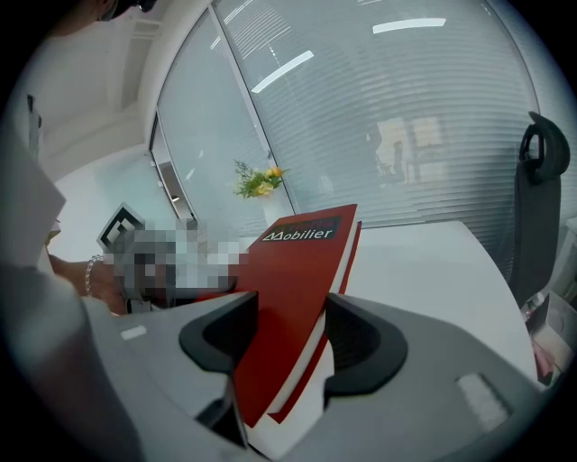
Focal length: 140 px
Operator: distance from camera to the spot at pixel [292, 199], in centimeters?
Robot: Roughly 58.7 centimetres from the viewpoint.
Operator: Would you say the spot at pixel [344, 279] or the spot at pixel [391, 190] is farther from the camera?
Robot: The spot at pixel [391, 190] is further.
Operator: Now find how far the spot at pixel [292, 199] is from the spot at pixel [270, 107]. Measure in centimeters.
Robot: Close to 38.7 centimetres.
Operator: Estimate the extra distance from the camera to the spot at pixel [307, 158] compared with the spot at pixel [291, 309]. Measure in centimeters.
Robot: I'd say 38.1 centimetres.
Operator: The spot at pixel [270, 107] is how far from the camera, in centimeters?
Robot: About 42.4 centimetres.
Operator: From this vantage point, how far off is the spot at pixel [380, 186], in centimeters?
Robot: It's roughly 39.6 centimetres from the lens.
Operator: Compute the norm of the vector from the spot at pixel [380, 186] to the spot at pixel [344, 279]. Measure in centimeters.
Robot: They're about 41.8 centimetres apart.
